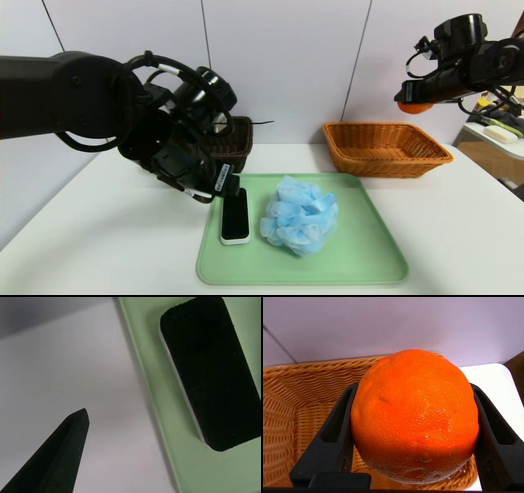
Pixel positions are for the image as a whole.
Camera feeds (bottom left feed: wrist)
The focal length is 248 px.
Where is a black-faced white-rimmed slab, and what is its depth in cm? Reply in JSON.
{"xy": [212, 368], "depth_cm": 20.1}
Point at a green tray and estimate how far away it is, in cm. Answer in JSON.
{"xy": [223, 484], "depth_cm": 25.0}
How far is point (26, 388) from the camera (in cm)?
24.4
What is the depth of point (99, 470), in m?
0.255
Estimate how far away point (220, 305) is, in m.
0.193
